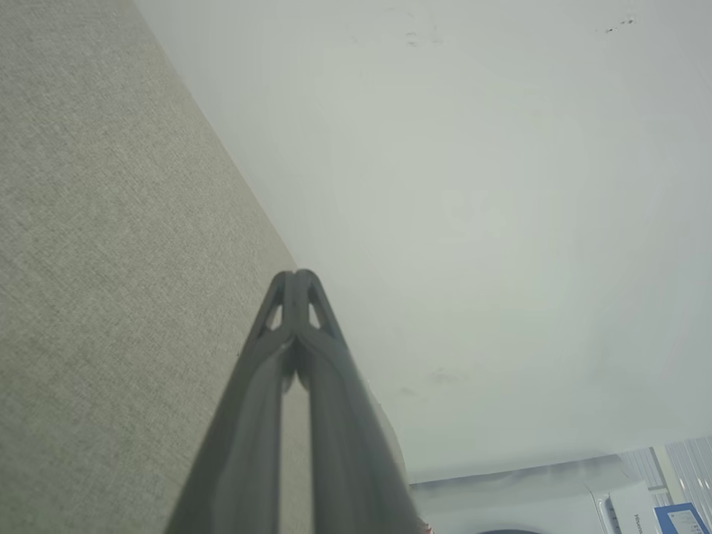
camera depth of pixel (521, 360): 893 millimeters
pixel (501, 93) → pixel (538, 100) length: 57 millimeters
depth separation pixel (170, 232) to pixel (345, 257): 462 millimeters
sensor-to-pixel (517, 72) distance: 532 millimeters
farther of pixel (182, 33) and pixel (501, 93): pixel (501, 93)
lens-to-pixel (538, 100) distance: 559 millimeters
